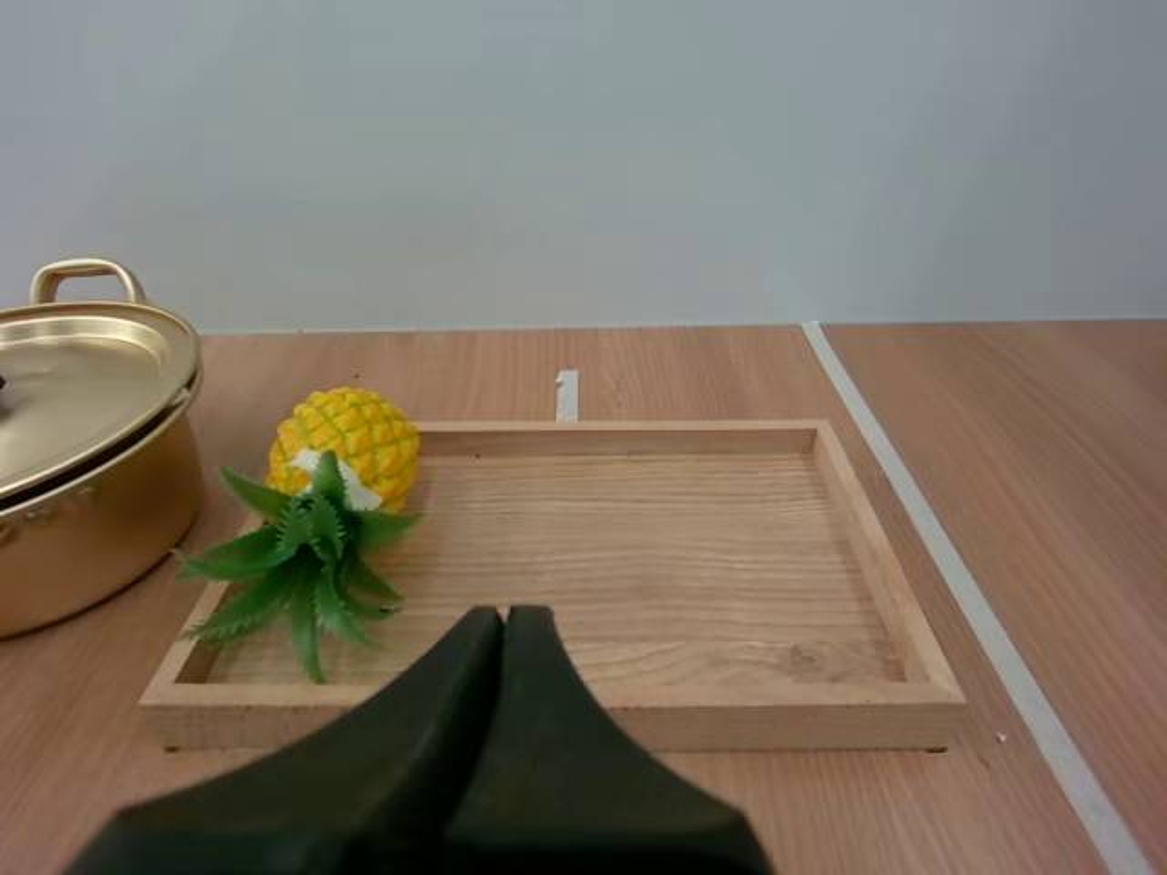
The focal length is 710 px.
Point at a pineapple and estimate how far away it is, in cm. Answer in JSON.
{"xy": [341, 460], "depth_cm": 26.7}
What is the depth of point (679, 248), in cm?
45.7
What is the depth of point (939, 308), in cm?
48.3
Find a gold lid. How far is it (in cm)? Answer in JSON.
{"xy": [92, 369], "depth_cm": 30.5}
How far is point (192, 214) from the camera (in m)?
0.44
